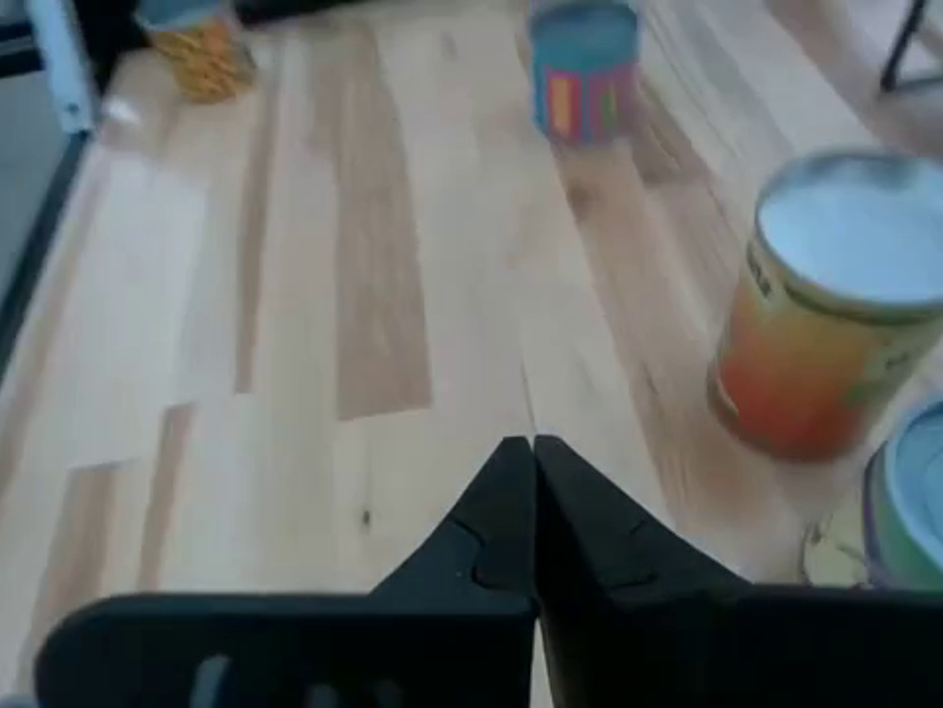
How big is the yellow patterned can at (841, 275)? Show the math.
Real span ≈ 11.4 cm
Endpoints: (726, 419), (932, 163)
Span in pixels = √((932 - 726)² + (419 - 163)²) = 329 px
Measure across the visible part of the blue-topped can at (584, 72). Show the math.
Real span ≈ 5.7 cm
Endpoints: (533, 72), (635, 72)
Span in pixels = 635 - 533 = 102 px
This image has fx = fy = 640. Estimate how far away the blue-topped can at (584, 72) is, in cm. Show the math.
Distance = focal length · real span / span in pixels = 640 · 5.7 / 102 = 35.8 cm
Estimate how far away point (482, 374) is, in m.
0.300
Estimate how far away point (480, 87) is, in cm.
43.4
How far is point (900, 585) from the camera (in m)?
0.166
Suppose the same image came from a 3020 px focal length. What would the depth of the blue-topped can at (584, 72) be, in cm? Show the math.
Distance = focal length · real span / span in pixels = 3020 · 5.7 / 102 = 168.8 cm
